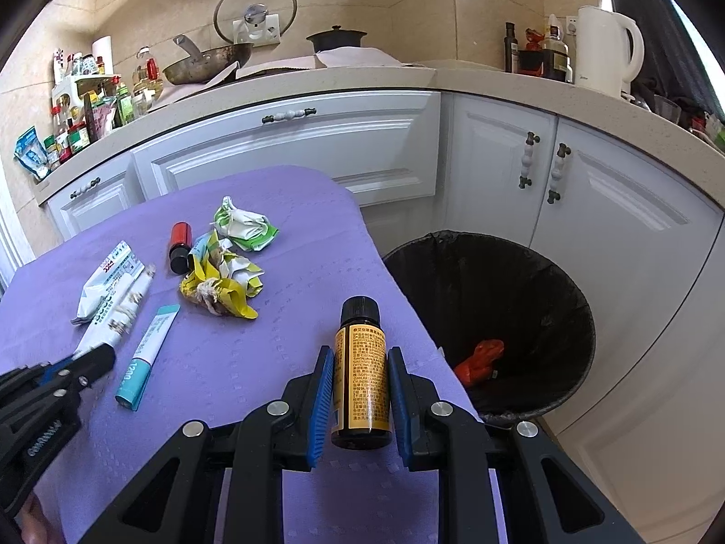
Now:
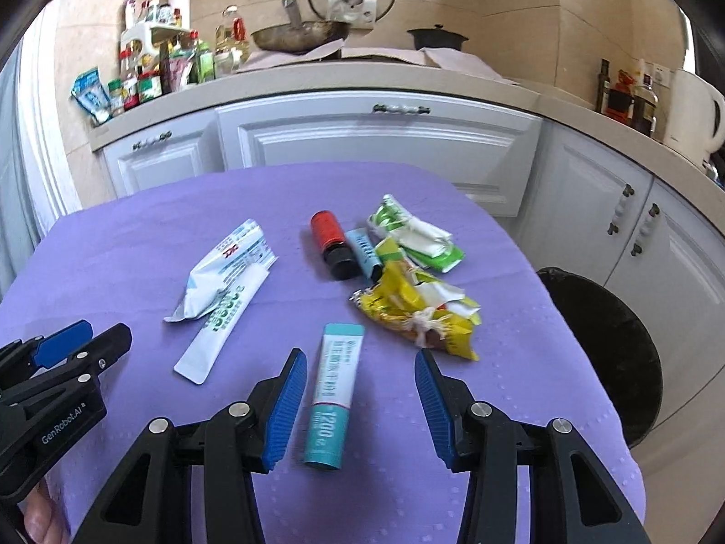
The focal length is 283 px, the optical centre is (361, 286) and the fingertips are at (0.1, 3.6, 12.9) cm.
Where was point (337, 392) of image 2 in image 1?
[142, 351]
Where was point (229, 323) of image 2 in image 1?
[104, 317]
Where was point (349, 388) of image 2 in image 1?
[155, 348]
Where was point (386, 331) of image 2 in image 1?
[196, 306]
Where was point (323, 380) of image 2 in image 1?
[139, 344]
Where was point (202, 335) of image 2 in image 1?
[88, 329]
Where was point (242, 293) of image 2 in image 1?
[114, 295]
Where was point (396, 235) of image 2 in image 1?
[224, 228]
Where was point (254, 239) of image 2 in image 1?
[125, 255]
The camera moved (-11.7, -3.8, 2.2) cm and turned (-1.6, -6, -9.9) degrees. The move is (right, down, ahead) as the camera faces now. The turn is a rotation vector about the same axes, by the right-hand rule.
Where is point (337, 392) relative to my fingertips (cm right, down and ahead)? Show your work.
Same point in image 1: (142, 351)
Lens distortion: too large to triangulate
Depth ≈ 13.0 cm
Right of the camera ≈ -1.2 cm
Down from the camera ≈ 5.2 cm
From the fingertips = (right, down, depth) - fingertips = (-1.2, 5.2, 13.0) - (0.1, 3.6, 12.9) = (-1.3, 1.6, 0.1) cm
Is that point where the fingertips would close? maybe
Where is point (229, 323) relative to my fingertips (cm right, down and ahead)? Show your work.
Same point in image 1: (104, 317)
Lens distortion: too large to triangulate
Depth ≈ 16.2 cm
Right of the camera ≈ -8.3 cm
Down from the camera ≈ 2.3 cm
From the fingertips = (right, down, depth) - fingertips = (-8.3, 2.3, 16.2) - (0.1, 3.6, 12.9) = (-8.4, -1.3, 3.3) cm
Is that point where the fingertips would close? no
